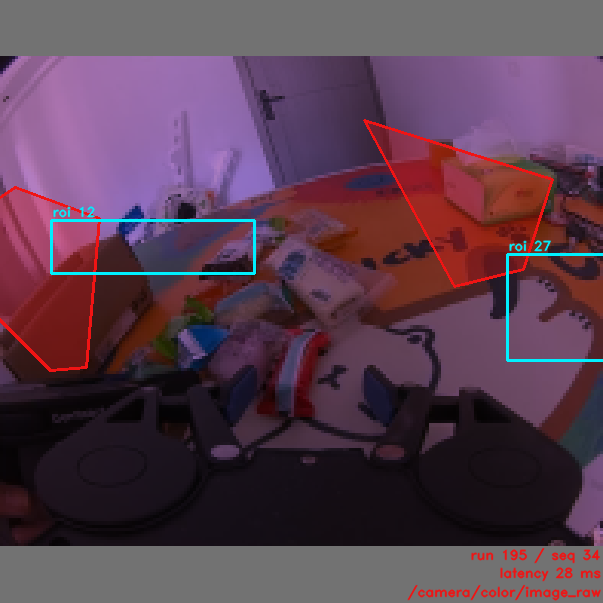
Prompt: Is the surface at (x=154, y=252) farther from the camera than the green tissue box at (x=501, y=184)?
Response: Yes.

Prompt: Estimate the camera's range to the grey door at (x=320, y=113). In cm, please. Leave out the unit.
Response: 155.5

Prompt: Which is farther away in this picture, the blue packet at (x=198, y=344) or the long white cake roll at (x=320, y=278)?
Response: long white cake roll

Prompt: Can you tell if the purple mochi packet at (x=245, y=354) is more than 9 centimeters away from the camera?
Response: Yes.

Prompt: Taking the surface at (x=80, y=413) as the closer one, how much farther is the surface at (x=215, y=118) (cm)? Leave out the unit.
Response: 140.6

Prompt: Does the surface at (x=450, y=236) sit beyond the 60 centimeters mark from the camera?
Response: No.

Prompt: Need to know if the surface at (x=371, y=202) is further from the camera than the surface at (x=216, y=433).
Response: Yes.

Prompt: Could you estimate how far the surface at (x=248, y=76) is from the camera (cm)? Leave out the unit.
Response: 134.5

